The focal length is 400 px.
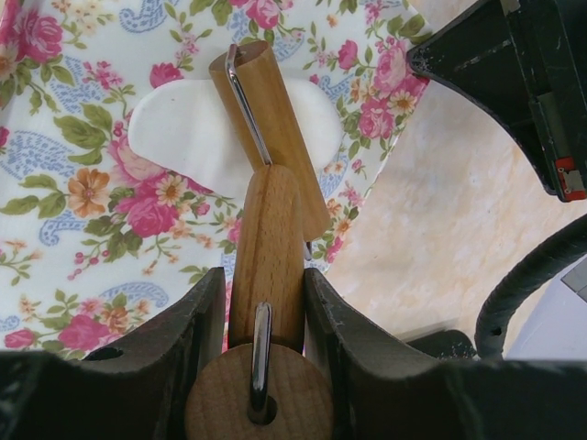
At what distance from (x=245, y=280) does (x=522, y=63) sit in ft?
0.51

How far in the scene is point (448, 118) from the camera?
0.30 meters

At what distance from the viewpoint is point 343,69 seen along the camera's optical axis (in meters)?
0.23

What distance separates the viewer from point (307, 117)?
0.22 metres

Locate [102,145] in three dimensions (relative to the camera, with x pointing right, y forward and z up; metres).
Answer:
(-0.091, 0.183, 0.035)

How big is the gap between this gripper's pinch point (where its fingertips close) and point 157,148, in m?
0.09

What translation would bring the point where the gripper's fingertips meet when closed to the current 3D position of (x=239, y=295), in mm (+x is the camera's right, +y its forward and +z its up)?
(-5, -27, -2)

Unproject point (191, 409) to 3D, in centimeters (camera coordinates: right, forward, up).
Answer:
(-2.1, 8.0, -3.9)

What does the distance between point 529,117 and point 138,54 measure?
0.610 ft

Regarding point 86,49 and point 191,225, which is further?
point 191,225

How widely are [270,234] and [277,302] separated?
0.03m

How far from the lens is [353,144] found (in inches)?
10.29

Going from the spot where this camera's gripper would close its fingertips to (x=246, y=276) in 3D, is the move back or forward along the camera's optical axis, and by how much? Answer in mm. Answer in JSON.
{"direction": "back", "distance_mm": 23}

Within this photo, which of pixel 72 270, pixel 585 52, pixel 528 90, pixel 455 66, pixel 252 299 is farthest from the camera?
pixel 455 66

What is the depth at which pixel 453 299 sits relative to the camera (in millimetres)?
438

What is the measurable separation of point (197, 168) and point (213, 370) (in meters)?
0.14

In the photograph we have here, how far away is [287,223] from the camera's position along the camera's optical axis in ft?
0.48

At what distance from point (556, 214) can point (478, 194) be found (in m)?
0.18

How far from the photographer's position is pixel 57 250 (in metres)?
0.19

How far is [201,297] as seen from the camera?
109mm

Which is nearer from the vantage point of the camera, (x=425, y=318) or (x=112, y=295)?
(x=112, y=295)

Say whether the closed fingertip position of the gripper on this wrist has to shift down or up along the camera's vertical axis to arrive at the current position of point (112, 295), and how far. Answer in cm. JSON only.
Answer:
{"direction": "down", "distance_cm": 2.1}

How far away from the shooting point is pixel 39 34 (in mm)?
153

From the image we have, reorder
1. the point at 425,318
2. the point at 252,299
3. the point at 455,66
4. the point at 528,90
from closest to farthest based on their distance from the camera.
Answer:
1. the point at 252,299
2. the point at 528,90
3. the point at 455,66
4. the point at 425,318

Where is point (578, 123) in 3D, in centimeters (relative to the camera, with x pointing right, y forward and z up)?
(11.3, 16.2, 3.8)

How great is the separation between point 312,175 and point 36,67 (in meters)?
0.13

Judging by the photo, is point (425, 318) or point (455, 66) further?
point (425, 318)
